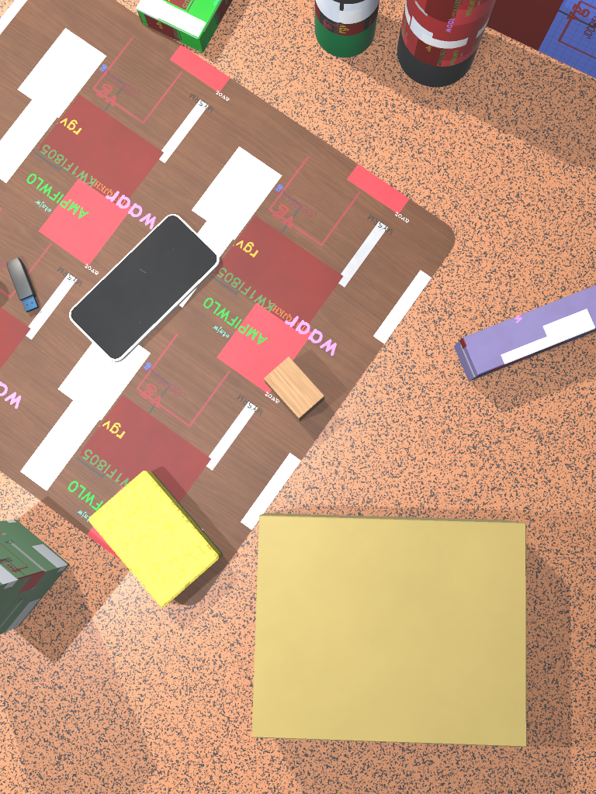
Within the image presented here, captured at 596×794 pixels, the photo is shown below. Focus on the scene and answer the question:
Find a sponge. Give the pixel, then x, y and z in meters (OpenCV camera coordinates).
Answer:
(155, 537), at (-0.126, 0.125, 0.737)

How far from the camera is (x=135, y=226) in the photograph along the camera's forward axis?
2.633 ft

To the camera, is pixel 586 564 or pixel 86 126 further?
pixel 86 126

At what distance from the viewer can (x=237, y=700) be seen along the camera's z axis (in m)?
0.75

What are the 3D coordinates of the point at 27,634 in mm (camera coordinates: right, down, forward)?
(-248, 218, 762)

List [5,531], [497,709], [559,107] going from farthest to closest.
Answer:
[559,107] → [5,531] → [497,709]

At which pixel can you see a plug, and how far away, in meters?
(22, 284), 0.787 meters

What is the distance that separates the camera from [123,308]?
78.5cm

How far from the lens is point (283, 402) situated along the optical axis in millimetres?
767

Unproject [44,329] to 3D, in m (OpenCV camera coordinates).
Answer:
(-0.242, -0.065, 0.793)

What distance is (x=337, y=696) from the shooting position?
0.67 m

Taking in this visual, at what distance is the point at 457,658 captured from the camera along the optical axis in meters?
0.68

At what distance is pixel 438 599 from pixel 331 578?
0.09 meters

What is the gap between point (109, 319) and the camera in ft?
2.57

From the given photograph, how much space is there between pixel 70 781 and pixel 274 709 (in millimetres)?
220

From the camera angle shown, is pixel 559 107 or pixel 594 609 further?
pixel 559 107

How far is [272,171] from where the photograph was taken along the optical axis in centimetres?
80.6

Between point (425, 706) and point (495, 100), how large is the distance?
0.56m

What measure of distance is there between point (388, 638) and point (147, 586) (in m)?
0.22
